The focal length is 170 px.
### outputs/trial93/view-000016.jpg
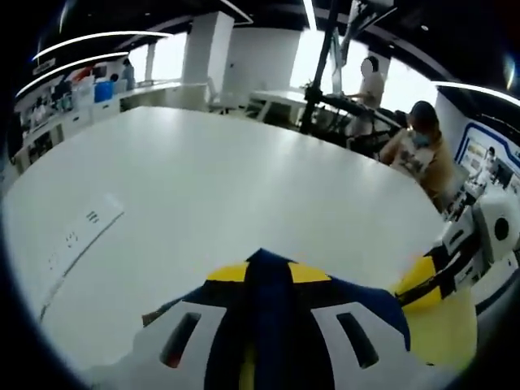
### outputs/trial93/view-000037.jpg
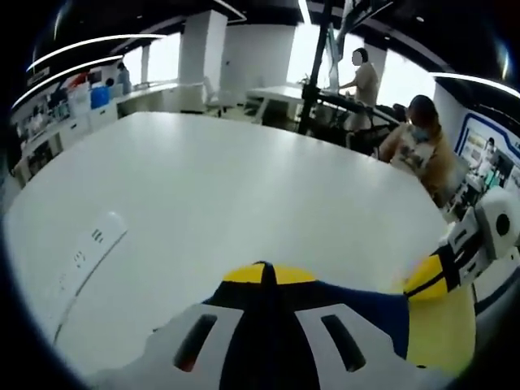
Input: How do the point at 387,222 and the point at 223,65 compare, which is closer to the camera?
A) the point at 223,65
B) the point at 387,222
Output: B
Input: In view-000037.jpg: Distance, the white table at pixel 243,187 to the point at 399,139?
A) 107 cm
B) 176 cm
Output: A
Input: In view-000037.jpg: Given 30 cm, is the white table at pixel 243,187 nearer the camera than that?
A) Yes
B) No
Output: A
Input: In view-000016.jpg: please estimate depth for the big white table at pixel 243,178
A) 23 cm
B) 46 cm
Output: A
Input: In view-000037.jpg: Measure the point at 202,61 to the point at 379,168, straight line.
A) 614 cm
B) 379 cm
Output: B
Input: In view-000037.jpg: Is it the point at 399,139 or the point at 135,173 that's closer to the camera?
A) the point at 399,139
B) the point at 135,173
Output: B
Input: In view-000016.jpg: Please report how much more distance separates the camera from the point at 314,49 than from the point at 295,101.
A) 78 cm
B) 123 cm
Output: B
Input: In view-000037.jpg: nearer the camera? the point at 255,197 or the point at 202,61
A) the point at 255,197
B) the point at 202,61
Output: A
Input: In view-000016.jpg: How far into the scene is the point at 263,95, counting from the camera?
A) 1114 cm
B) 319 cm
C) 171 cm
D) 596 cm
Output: C
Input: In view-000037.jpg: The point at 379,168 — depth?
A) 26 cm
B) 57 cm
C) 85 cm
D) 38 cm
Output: D
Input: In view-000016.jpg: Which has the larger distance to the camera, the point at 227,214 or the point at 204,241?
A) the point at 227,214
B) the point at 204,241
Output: A
